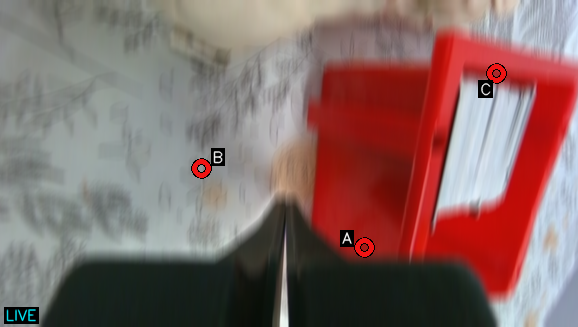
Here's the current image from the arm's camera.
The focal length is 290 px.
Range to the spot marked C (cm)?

Looks like 11.1 cm.

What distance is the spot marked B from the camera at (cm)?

Maybe 14.1 cm.

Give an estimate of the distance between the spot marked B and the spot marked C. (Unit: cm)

Approximately 13.1 cm.

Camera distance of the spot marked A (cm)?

14.2 cm from the camera.

